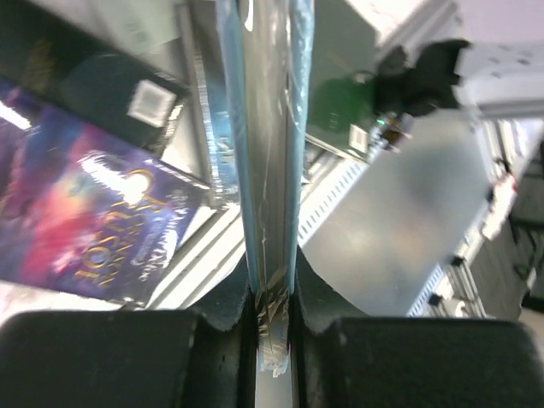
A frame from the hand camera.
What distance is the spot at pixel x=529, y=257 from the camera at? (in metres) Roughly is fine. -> 3.45 metres
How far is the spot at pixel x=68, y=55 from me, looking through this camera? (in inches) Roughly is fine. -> 11 inches
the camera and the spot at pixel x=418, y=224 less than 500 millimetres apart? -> no
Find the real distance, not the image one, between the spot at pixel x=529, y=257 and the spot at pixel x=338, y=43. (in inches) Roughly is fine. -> 160 inches
